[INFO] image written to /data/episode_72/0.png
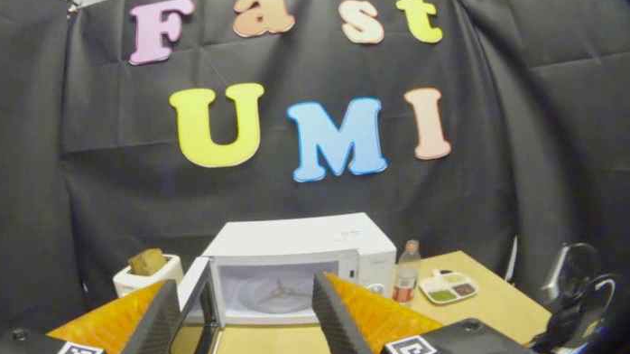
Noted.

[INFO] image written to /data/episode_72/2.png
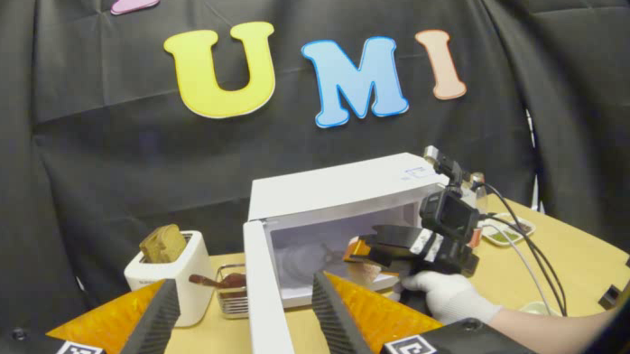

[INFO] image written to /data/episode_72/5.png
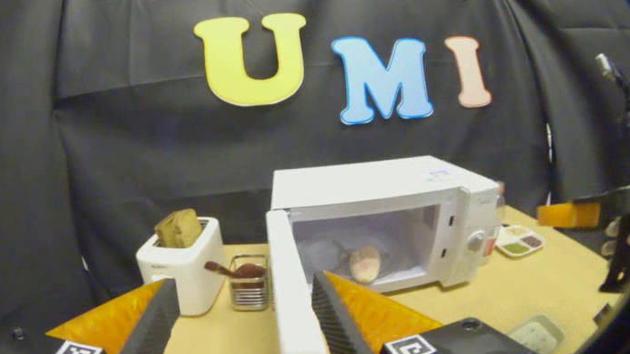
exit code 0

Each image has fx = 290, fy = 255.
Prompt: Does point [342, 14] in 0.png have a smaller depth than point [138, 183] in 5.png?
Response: no

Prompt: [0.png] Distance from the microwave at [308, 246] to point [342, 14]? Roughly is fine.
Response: 1.08 m

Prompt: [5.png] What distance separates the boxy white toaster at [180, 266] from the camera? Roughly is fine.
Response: 0.46 m

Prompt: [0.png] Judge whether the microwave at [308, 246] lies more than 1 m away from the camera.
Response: no

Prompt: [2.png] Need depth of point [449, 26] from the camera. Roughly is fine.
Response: 1.03 m

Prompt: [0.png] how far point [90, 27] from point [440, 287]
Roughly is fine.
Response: 1.84 m

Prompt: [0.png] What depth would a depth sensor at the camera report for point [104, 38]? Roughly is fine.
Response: 0.88 m

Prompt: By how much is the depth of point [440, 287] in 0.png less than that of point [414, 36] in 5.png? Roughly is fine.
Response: 0.15 m

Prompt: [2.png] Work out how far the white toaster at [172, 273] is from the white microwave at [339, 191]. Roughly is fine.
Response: 0.36 m

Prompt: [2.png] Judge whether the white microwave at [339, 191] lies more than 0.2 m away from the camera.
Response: yes

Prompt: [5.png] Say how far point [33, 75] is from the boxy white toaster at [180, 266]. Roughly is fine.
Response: 0.76 m

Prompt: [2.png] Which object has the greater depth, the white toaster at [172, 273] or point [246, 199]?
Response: point [246, 199]

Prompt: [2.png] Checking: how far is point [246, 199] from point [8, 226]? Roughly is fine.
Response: 0.74 m

